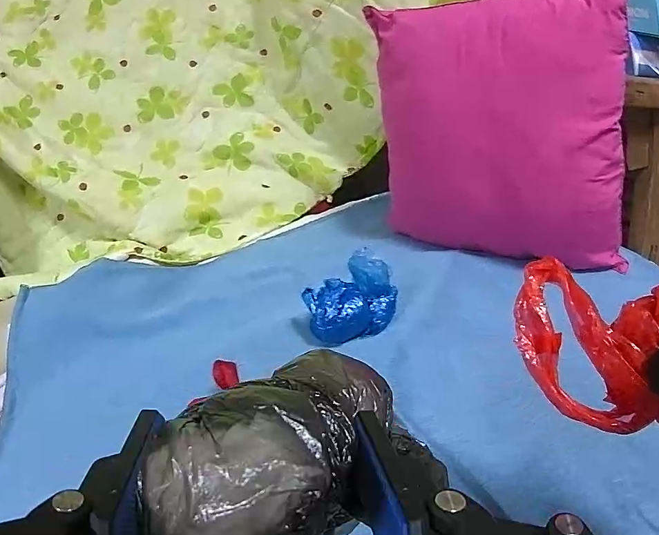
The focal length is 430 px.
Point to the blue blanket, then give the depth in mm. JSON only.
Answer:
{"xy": [496, 335], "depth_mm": 444}

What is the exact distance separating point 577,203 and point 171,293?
2.071 ft

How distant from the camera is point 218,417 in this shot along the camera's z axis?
80 mm

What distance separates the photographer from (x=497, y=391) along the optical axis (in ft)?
1.230

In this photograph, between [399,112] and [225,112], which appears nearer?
[399,112]

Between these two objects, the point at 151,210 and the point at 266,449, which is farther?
the point at 151,210

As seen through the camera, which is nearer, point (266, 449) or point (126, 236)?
point (266, 449)

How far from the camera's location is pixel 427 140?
1.835 feet

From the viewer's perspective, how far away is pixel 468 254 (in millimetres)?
594

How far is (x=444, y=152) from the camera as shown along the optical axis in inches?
21.50

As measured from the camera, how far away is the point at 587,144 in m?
0.418

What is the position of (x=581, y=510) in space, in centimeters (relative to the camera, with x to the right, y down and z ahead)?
(20.8, 17.6, 24.8)

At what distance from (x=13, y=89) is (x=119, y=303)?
702 mm

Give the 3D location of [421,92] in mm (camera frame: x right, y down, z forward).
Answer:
(133, -239, 540)

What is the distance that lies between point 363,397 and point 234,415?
64 mm

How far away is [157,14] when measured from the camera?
0.880 meters

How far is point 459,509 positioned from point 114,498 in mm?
68

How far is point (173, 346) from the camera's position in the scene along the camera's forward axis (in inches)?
21.90

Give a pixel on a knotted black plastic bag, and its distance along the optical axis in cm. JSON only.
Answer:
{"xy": [254, 480], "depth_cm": 7.0}
